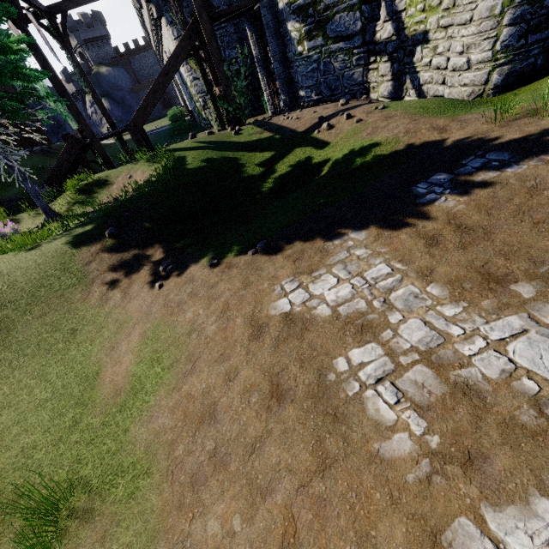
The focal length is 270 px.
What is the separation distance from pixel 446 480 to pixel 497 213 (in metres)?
3.54

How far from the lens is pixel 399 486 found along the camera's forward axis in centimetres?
205

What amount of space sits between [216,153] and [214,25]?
9.48m

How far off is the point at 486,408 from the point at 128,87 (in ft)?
217

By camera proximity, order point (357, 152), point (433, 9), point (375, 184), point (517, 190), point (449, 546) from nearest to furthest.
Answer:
point (449, 546) → point (517, 190) → point (375, 184) → point (357, 152) → point (433, 9)

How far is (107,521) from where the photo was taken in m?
2.72

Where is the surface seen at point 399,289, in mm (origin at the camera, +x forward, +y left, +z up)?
(3473, -1579, -190)

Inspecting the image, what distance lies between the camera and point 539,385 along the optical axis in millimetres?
2256

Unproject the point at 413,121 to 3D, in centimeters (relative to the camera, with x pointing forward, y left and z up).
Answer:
(691, -351, 385)

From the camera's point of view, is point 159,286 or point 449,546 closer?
point 449,546

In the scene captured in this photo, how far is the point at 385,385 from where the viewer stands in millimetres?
2646

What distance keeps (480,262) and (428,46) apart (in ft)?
30.1

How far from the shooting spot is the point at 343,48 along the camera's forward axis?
11156 mm

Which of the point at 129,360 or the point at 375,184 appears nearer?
the point at 129,360

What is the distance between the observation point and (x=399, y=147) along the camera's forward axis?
6410 mm

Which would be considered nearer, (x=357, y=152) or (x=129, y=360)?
(x=129, y=360)

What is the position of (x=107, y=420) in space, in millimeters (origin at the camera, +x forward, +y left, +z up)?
(3617, 2199, -1927)

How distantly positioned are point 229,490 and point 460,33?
11140 mm

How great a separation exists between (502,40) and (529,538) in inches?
385

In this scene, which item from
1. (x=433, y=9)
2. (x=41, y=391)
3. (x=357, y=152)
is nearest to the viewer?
(x=41, y=391)

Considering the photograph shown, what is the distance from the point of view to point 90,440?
3479 millimetres

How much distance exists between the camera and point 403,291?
3.43m

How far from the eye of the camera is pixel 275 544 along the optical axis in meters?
2.05
